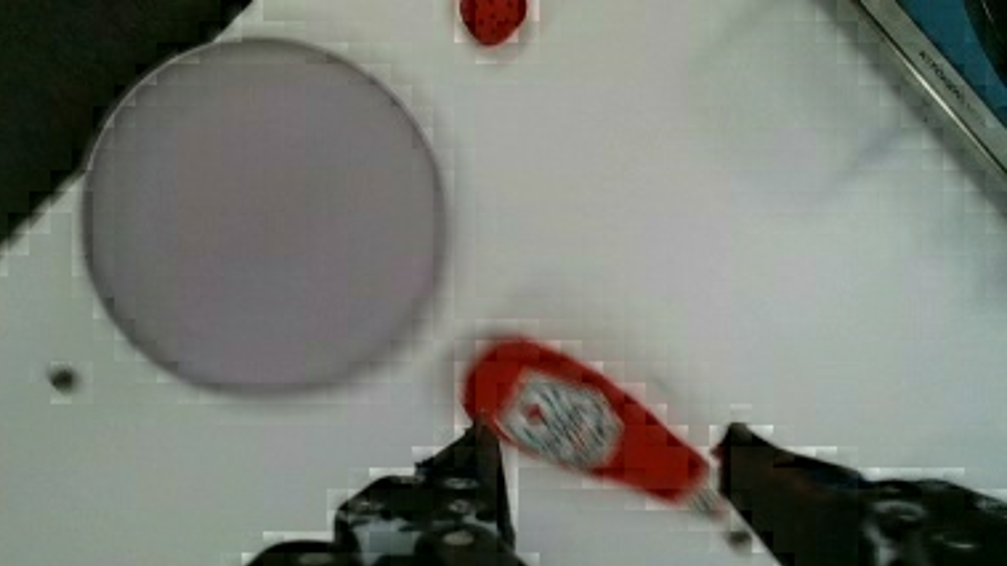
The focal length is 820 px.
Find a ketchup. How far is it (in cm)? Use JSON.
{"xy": [585, 426], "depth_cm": 54.2}
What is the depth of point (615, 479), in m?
0.543
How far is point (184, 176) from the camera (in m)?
0.514
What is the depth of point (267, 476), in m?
0.549
